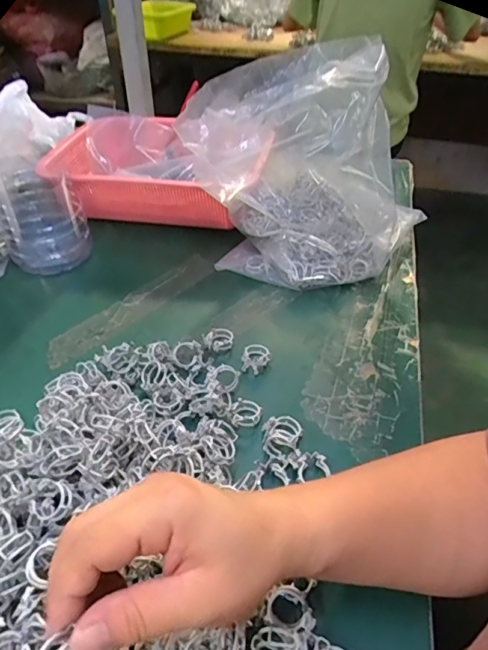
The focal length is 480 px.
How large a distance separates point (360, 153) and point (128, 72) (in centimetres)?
40.0

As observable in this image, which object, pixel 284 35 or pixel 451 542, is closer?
pixel 451 542

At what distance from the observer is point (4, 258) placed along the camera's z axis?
23.47 inches

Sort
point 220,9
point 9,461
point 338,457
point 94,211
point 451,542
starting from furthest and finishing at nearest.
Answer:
point 220,9 > point 94,211 > point 338,457 > point 9,461 > point 451,542

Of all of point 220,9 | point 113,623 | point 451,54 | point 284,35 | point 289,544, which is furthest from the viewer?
point 220,9

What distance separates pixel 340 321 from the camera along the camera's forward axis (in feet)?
1.669

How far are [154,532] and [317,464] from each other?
19.6 cm

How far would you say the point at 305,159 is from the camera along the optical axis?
1.634ft

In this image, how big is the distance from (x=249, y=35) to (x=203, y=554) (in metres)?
1.505

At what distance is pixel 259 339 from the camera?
484 mm

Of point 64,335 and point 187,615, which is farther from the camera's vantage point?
point 64,335

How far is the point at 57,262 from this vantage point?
1.973ft

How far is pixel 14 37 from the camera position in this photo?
1.668m

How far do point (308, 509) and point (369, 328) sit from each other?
28.4 cm

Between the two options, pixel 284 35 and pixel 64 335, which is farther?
pixel 284 35

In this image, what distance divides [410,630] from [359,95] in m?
0.439

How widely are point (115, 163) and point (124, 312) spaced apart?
0.329m

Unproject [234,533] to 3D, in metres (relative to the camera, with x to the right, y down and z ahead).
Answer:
(-0.004, 0.092, 0.211)

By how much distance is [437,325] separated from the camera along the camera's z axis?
152.9cm

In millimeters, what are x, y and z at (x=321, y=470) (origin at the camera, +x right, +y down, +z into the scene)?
(61, 113, 374)

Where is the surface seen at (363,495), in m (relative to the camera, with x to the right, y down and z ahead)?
(0.068, 0.096, 0.269)

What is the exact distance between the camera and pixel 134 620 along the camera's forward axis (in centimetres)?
19.3

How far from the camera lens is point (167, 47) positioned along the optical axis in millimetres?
1390
